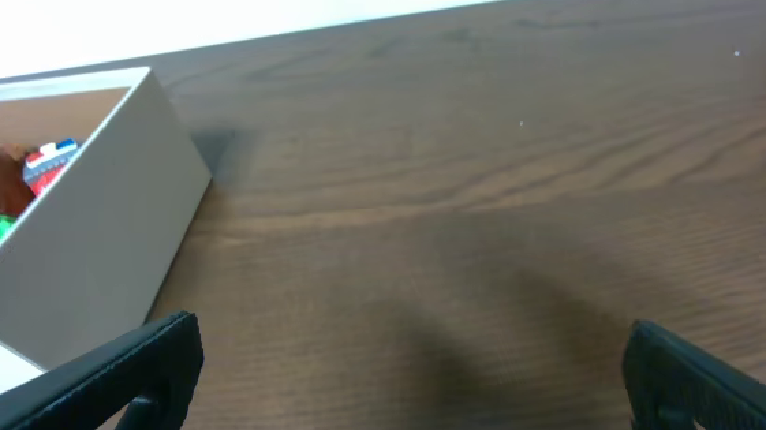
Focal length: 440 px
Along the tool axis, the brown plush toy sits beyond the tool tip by 19.2 cm.
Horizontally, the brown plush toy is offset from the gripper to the left.
